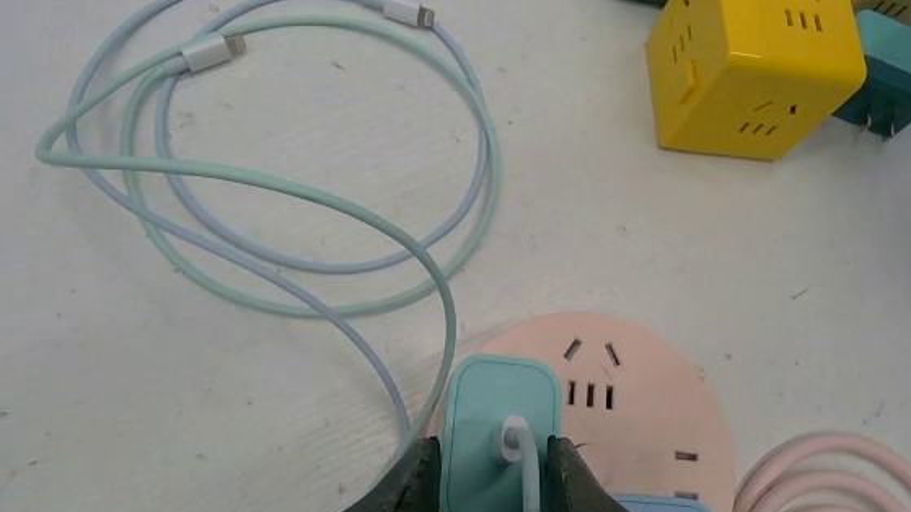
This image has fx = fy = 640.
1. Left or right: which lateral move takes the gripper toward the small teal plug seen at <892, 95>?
right
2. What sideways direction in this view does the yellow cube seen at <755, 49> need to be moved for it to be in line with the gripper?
left
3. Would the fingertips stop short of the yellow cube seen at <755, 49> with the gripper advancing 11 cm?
Yes
